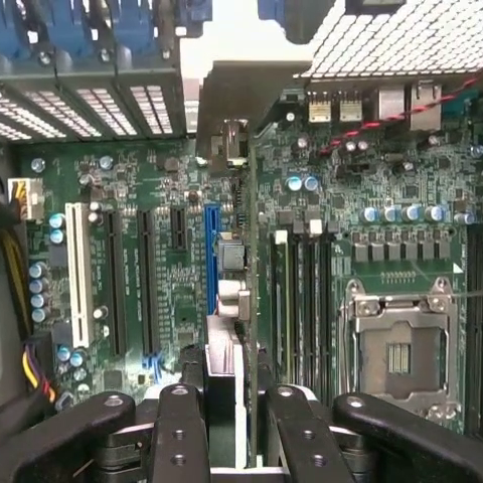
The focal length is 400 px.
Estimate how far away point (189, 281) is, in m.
0.25
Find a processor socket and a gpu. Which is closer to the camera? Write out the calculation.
Processor socket: at (399, 351), depth ≈ 24.9 cm
Gpu: at (229, 294), depth ≈ 12.7 cm
Depths: 12.7 < 24.9
Answer: gpu
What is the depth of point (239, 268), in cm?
12.8
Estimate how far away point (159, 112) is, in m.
0.18
